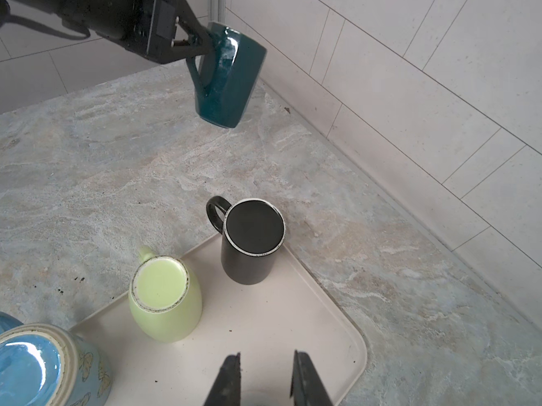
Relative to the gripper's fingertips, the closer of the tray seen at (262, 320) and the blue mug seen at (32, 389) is the blue mug.
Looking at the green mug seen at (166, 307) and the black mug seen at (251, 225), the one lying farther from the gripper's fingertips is the black mug.
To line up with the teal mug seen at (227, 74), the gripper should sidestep left.
